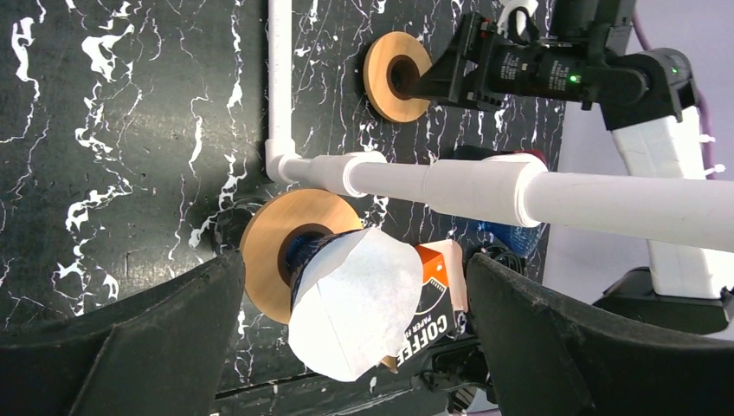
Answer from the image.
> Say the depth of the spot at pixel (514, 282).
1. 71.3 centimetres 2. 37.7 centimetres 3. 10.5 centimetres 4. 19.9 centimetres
3
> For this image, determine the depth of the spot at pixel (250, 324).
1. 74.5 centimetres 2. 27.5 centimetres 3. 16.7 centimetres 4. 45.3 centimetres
4
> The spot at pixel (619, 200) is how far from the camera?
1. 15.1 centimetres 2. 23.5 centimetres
1
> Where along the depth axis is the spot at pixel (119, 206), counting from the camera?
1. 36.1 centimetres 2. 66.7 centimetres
1
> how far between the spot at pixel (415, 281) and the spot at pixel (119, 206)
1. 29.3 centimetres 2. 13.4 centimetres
1
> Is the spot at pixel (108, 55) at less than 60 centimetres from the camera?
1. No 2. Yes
2
